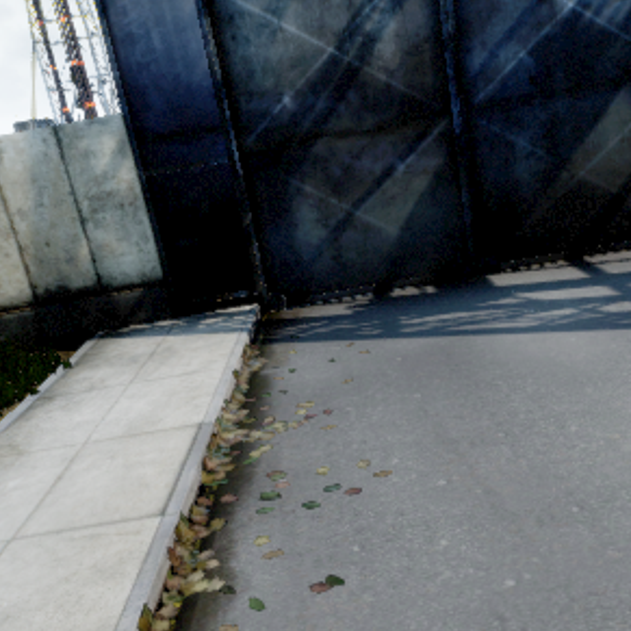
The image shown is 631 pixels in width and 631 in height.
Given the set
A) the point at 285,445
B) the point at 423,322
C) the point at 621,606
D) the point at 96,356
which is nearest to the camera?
the point at 621,606

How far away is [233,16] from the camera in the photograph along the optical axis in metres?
11.5

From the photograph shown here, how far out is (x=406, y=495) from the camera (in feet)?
19.2

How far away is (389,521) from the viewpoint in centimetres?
553

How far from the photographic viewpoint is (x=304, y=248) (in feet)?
41.0

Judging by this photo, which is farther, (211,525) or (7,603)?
(211,525)

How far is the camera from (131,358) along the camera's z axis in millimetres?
10748

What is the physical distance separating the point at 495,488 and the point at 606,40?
895cm

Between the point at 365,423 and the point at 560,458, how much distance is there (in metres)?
2.15

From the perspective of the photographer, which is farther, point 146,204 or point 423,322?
point 146,204

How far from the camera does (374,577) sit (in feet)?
16.0

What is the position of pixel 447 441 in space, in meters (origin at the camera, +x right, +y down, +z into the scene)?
(1.29, 1.23, 6.66)

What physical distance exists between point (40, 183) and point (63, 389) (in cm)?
422

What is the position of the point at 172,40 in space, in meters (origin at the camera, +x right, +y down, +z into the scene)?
(-2.31, -4.46, 11.56)

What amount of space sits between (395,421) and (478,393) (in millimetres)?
1029

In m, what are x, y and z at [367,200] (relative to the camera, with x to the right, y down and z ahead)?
(0.93, -1.99, 12.21)

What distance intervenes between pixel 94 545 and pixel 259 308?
23.9 feet

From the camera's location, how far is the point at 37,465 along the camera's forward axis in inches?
294

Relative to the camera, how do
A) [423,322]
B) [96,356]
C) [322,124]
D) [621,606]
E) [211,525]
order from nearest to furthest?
1. [621,606]
2. [211,525]
3. [423,322]
4. [96,356]
5. [322,124]

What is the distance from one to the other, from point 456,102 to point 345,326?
4.29 metres

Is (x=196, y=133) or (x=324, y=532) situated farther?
(x=196, y=133)

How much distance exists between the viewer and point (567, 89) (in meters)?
11.7

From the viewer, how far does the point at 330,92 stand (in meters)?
11.8
